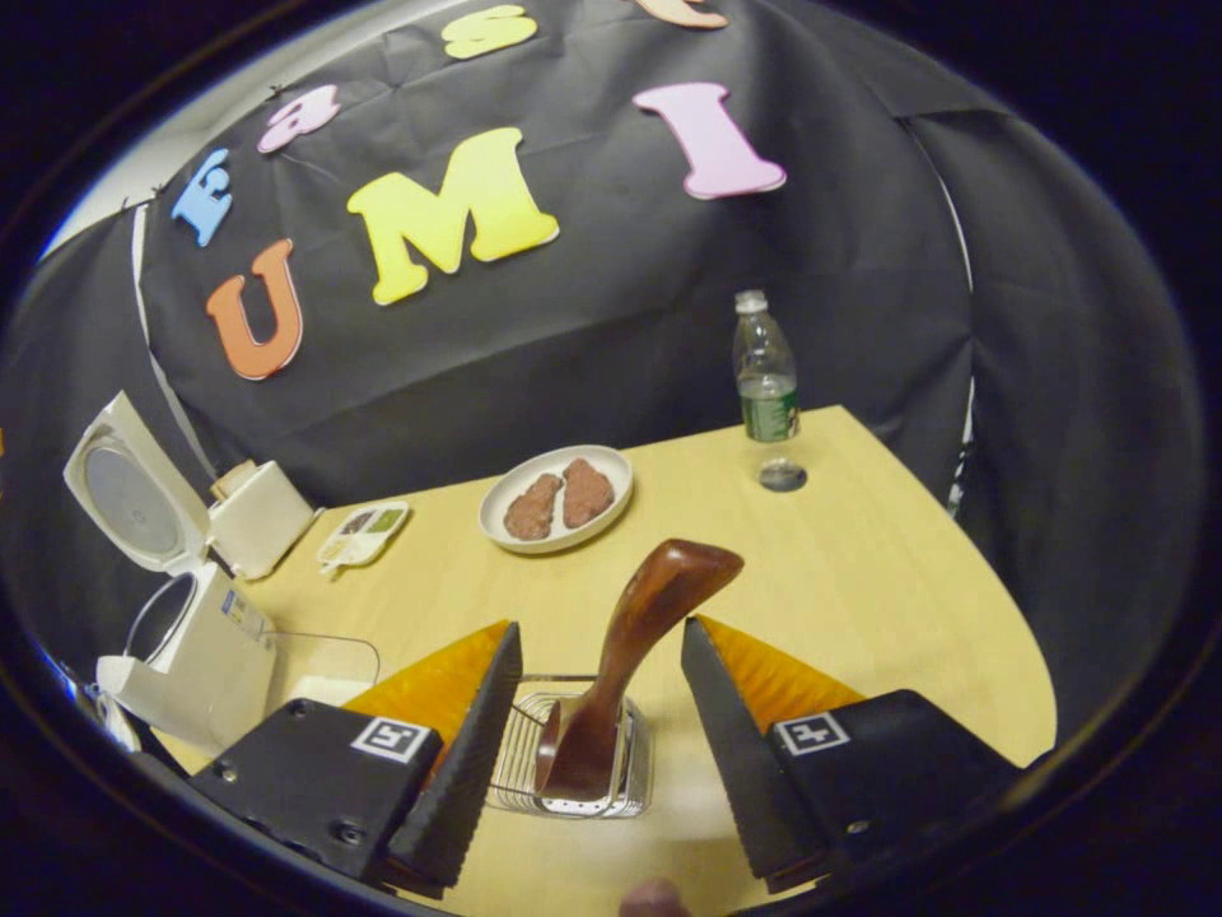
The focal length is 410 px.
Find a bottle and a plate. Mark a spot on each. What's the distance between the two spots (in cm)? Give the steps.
Bottle: pixel (763, 358), depth ≈ 34.3 cm
Plate: pixel (605, 456), depth ≈ 54.2 cm
Offset in the image plane ≈ 17.2 cm
Depth offset = 54.2 − 34.3 = 19.9 cm
Total distance = √(offset in the image plane² + depth offset²) = √(17.2² + 19.9²) = 26.3 cm
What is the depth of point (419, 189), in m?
0.496
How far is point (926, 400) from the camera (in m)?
0.574
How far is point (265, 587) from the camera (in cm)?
52.1
